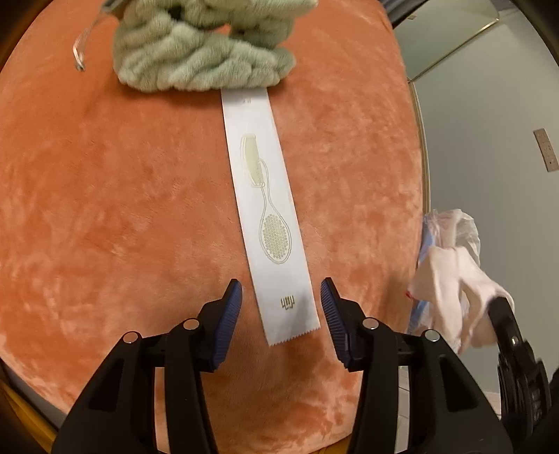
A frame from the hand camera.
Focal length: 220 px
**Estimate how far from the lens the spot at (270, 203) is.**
approximately 15.6 cm

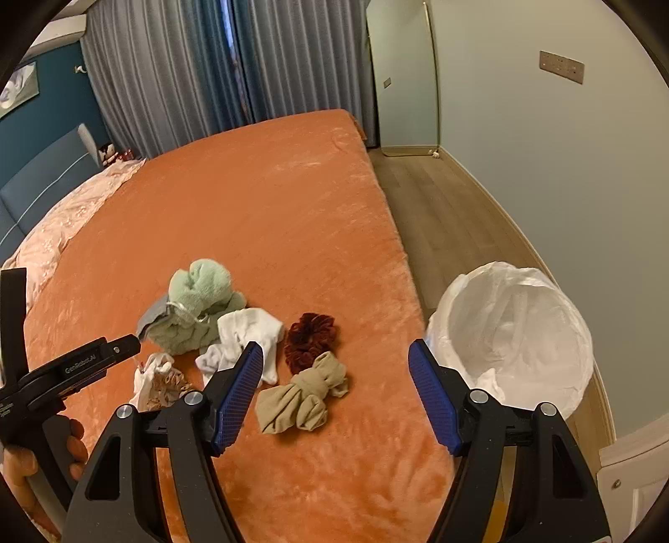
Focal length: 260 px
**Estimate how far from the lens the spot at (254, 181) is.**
approximately 69.5 cm

